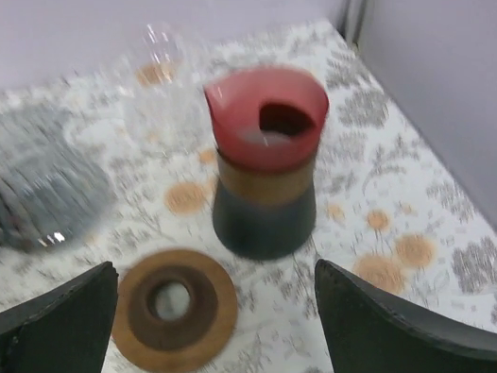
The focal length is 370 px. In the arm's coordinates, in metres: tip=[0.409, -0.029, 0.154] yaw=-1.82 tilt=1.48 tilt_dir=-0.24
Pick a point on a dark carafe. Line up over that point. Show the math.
Dark carafe: pixel (266, 196)
Where the gripper would land: (235, 365)
Offset right in the picture ~ 0.028 m
Offset up in the picture ~ 0.085 m
Picture right, in the arm's axes = (cos(yaw), sin(yaw)) = (cos(-1.82), sin(-1.82)) = (-0.247, -0.969)
Picture up, in the arm's axes = (-sin(yaw), cos(yaw)) = (0.969, -0.247)
Move = offset right * picture right + offset up * picture up = 0.028 * (-0.247, -0.969) + 0.085 * (0.969, -0.247) = (0.075, -0.048) m
New position = tip + move = (0.409, -0.029) + (0.075, -0.048) = (0.484, -0.077) m
Distance to move = sqrt(0.075**2 + (-0.048)**2) = 0.089 m
Lined up already (within 0.02 m)? 0.089 >= 0.02, so no
